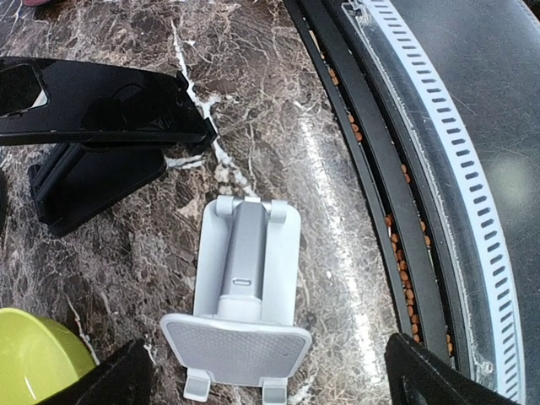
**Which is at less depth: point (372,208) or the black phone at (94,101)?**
black phone at (94,101)

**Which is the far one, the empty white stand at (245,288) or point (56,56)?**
point (56,56)

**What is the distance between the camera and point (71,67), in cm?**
14.0

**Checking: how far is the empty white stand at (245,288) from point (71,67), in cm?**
16.9

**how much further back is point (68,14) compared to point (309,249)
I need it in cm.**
6.5

